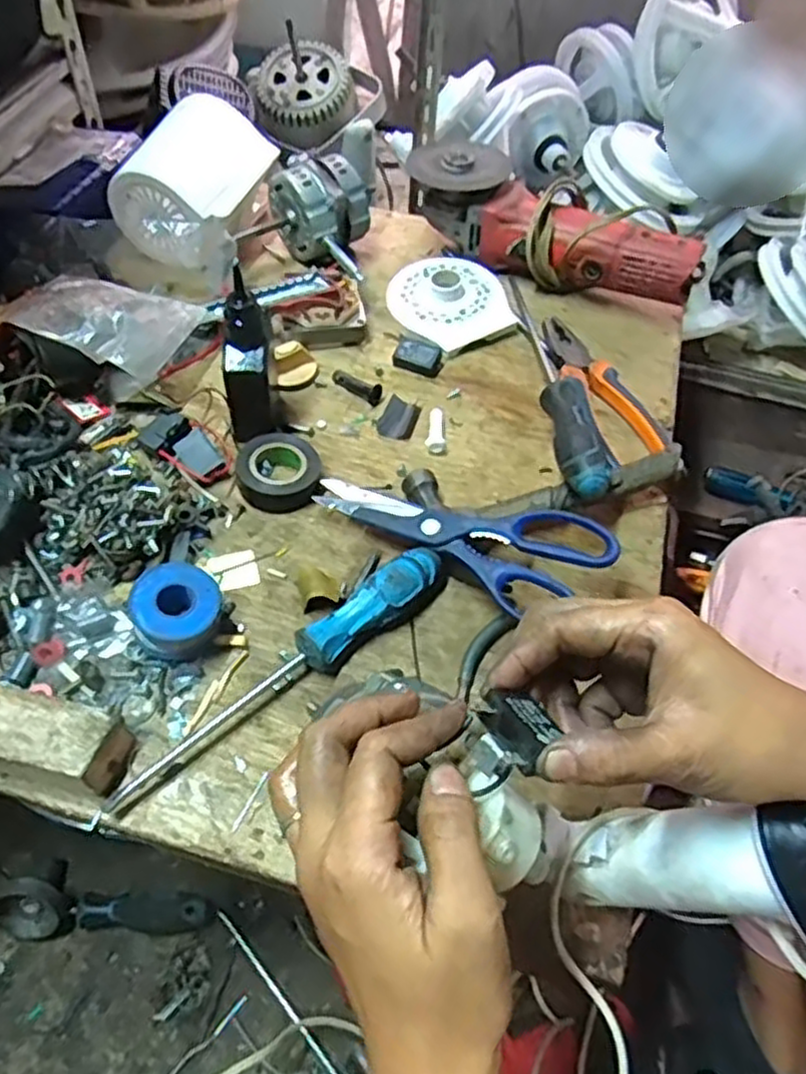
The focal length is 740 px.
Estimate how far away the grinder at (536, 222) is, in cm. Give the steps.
Edge pixels: (405, 168), (688, 295)
Real span ~ 29.5 cm
Span in pixels = sqrt((688 - 405)**2 + (295 - 168)**2) = 310 px
Distance from the camera = focal length * real span / span in pixels = 740 * 29.5 / 310 = 70.4 cm
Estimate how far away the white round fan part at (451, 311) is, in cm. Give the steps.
Edge pixels: (386, 308), (512, 308)
Real span ~ 11.7 cm
Span in pixels = 512 - 386 = 126 px
Distance from the camera = focal length * real span / span in pixels = 740 * 11.7 / 126 = 68.7 cm
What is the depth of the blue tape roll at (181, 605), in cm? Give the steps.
Edge pixels: (177, 561), (177, 660)
Real span ~ 6.3 cm
Span in pixels = 660 - 561 = 99 px
Distance from the camera = focal length * real span / span in pixels = 740 * 6.3 / 99 = 47.1 cm
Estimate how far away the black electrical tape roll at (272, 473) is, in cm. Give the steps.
Edge pixels: (234, 472), (322, 472)
Real span ~ 6.6 cm
Span in pixels = 322 - 234 = 88 px
Distance from the camera = focal length * real span / span in pixels = 740 * 6.6 / 88 = 55.5 cm
